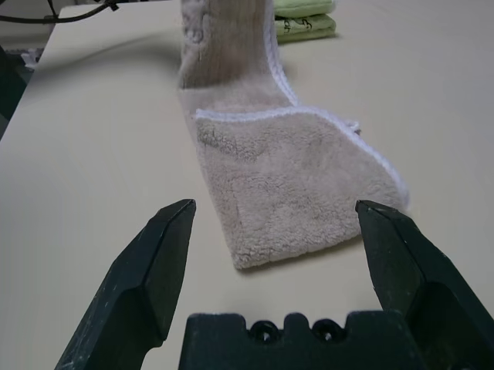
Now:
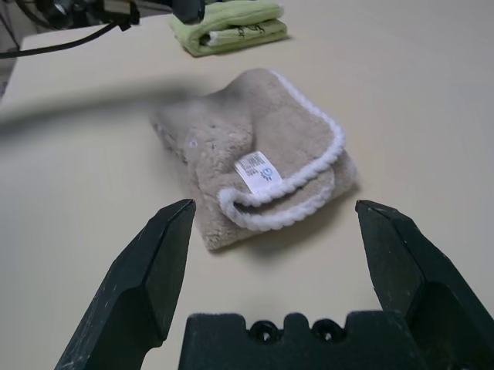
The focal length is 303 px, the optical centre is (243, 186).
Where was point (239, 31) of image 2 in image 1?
[285, 24]
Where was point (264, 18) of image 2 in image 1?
[313, 12]
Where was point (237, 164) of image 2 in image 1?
moved
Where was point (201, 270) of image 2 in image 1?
[228, 291]
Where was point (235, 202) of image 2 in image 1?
moved
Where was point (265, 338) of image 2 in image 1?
on the gripper
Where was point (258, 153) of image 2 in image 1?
moved
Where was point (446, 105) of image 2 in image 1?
out of view
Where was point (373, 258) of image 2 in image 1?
on the gripper
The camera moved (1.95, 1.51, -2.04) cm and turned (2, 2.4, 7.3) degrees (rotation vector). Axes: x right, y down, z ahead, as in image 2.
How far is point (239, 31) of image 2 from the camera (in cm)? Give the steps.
Match in image 1: (285, 24)
Lens distortion: small
Without the rotation = (285, 24) rotated by (-2, -2.4, -7.3) degrees = (252, 35)
Disparity in x = 252 - 239 = 13 px
Pixels from centre = 252 - 243 = 9 px
Depth = (focal length * move right - pixels from centre * move ahead) / disparity = (303 * 1.95 - 9 * (-2.04)) / 13 = (590.85 - (-18.36)) / 13 = 609.21 / 13 = 46.9 cm
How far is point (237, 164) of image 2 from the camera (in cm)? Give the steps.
Match in image 1: it moved, so can't triangulate
Depth ≈ 22.6 cm
